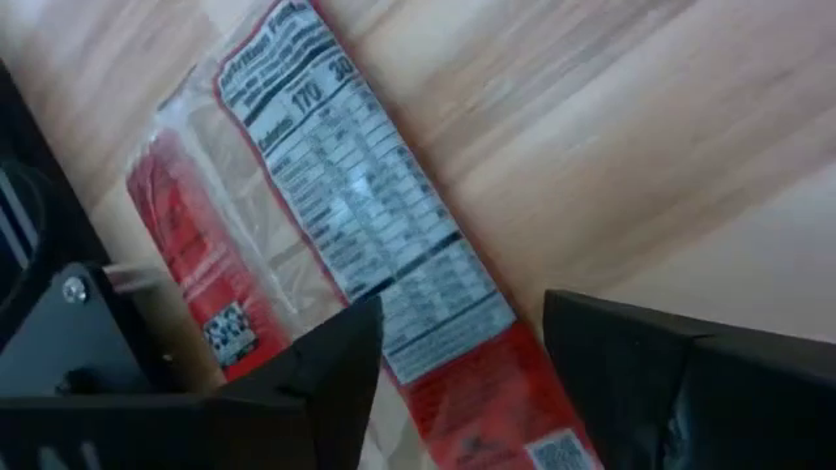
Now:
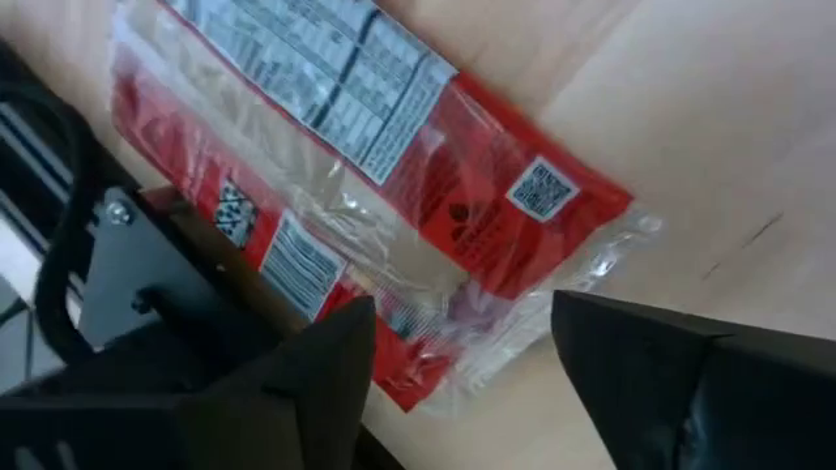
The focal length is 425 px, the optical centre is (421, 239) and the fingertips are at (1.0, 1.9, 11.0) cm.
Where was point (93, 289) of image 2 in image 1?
[8, 360]
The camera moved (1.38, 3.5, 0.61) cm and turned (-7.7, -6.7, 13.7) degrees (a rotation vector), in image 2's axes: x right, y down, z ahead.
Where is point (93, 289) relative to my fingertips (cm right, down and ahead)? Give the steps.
Same point in image 1: (8, 360)
Lens distortion: small
With the camera's turn undone = (8, 360) rotated by (7.7, 6.7, -13.7) degrees = (136, 369)
Shift in y = 369 - 289 = 80 px
Pixels from centre = 369 - 239 = 130 px
Depth = (focal length * move down - pixels from centre * move ahead) / shift = (425 * 3.5 - 130 * 0.61) / 80 = (1487.5 - 79.3) / 80 = 1408.2 / 80 = 17.6 cm
Right of the camera ≈ -13.8 cm
Down from the camera ≈ 2.1 cm
Offset = (right, down, depth) - fingertips = (-13.8, 2.1, 17.6) - (1.0, 1.9, 11.0) = (-14.8, 0.2, 6.6) cm
Is that point where the fingertips would close? no
